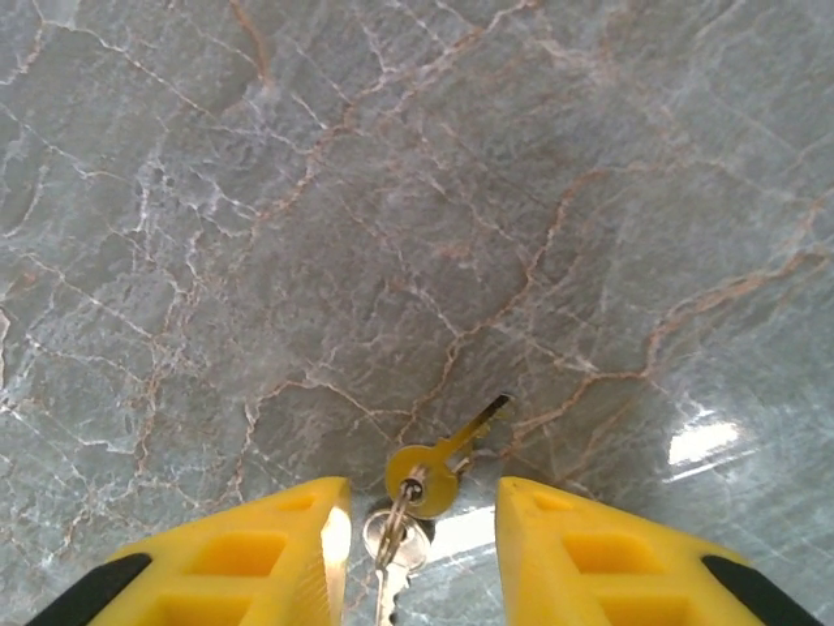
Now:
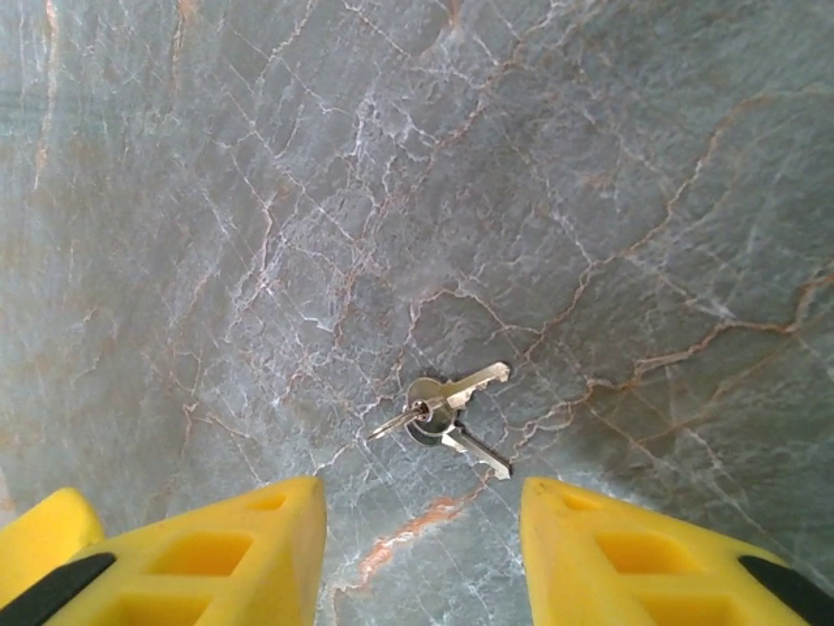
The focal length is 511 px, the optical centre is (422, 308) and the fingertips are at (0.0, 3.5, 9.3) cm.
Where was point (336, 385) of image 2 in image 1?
[148, 519]
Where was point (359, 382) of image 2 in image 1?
[182, 509]
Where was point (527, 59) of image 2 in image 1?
[361, 124]
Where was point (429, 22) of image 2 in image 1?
[231, 75]
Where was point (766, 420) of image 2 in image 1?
[634, 457]
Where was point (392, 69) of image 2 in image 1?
[185, 127]
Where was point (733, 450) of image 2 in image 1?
[610, 490]
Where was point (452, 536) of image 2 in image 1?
out of view
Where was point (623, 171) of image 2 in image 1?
[479, 240]
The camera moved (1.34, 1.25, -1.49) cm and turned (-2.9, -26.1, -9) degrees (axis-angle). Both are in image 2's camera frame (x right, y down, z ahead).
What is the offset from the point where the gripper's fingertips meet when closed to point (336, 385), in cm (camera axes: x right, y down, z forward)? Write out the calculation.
In image 1: (148, 519)
Lens distortion: small
Without the rotation = (148, 519) rotated by (2.9, 26.1, 9) degrees = (382, 443)
Disparity in y = 443 - 385 = 58 px
Pixels from centre = 443 - 308 = 135 px
Depth = (focal length * move down - pixels from centre * move ahead) / disparity = (511 * 1.25 - 135 * (-1.49)) / 58 = (638.75 - (-201.15)) / 58 = 839.9 / 58 = 14.5 cm
Right of the camera = (x - centre x) * depth / focal length = (336 - 422) * 14.5 / 511 = -2.4 cm
Down from the camera = (y - centre y) * depth / focal length = (385 - 308) * 14.5 / 511 = 2.2 cm
Offset = (right, down, depth) - fingertips = (-2.4, 2.2, 14.5) - (0.0, 3.5, 9.3) = (-2.4, -1.3, 5.2) cm
Would the fingertips close on that exact spot? no
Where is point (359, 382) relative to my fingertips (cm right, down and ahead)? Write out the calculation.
In image 1: (182, 509)
Lens distortion: small
Without the rotation = (182, 509) rotated by (2.9, 26.1, 9) degrees = (409, 442)
Disparity in y = 442 - 382 = 60 px
Pixels from centre = 442 - 308 = 134 px
Depth = (focal length * move down - pixels from centre * move ahead) / disparity = (511 * 1.25 - 134 * (-1.49)) / 60 = (638.75 - (-199.66)) / 60 = 838.41 / 60 = 14.0 cm
Right of the camera = (x - centre x) * depth / focal length = (359 - 422) * 14.0 / 511 = -1.7 cm
Down from the camera = (y - centre y) * depth / focal length = (382 - 308) * 14.0 / 511 = 2.0 cm
Offset = (right, down, depth) - fingertips = (-1.7, 2.0, 14.0) - (0.0, 3.5, 9.3) = (-1.7, -1.5, 4.7) cm
Would the fingertips close on that exact spot? no
